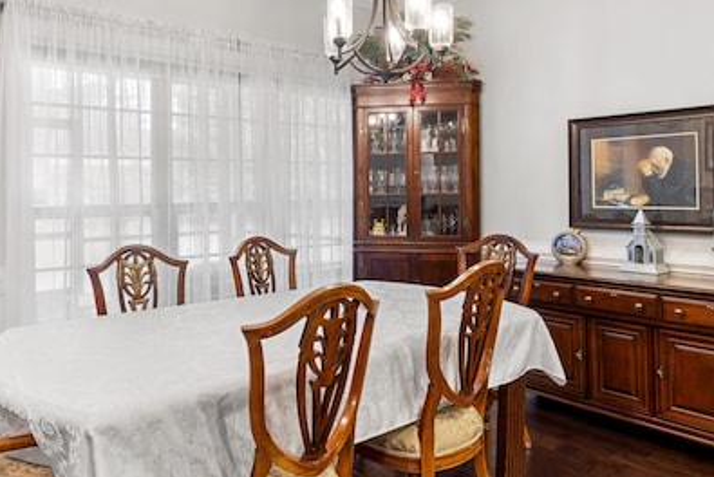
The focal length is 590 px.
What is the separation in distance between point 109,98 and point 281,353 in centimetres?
204

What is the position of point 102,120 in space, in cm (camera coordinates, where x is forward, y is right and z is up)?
(311, -141, 66)

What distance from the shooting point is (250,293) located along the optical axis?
10.8 ft

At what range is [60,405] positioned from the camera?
1424 mm

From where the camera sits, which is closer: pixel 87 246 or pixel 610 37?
pixel 87 246

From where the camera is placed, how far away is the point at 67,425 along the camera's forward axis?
1.35m

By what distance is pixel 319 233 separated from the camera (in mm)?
4291

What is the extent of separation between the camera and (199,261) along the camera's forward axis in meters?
3.61

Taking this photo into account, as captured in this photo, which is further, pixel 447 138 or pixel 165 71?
pixel 447 138

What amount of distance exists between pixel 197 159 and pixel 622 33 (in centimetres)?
269

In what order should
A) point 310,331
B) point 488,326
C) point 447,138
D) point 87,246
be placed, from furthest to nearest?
1. point 447,138
2. point 87,246
3. point 488,326
4. point 310,331

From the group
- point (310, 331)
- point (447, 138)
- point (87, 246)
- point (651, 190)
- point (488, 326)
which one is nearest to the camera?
point (310, 331)

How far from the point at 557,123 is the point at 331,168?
1.55 meters

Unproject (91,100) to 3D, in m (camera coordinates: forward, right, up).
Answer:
(3.07, -1.46, 0.76)

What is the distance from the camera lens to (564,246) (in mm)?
3868

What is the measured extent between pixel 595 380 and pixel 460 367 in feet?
5.39

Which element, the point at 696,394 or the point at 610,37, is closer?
the point at 696,394

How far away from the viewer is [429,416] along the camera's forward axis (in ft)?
6.76

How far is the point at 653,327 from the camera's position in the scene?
10.7ft

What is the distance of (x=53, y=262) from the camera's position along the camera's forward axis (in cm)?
298

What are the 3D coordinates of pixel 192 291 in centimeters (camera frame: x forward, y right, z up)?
(361, -102, -33)

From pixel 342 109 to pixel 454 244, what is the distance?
1284 millimetres

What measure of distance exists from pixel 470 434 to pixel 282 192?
7.36 feet
